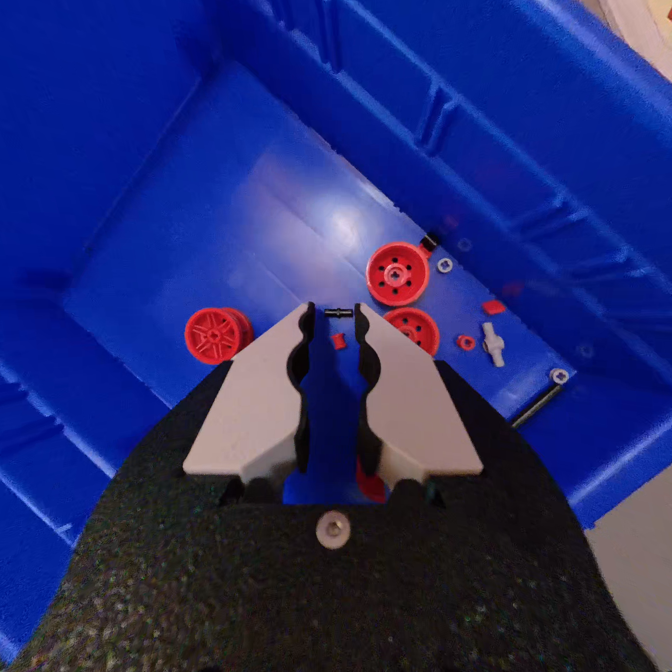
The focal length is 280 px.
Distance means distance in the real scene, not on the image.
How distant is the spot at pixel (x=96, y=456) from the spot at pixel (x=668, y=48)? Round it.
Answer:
33cm
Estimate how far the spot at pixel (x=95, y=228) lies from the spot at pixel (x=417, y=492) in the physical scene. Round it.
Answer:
22cm
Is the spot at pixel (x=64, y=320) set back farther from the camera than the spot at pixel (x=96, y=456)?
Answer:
yep
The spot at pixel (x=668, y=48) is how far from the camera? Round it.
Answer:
13cm
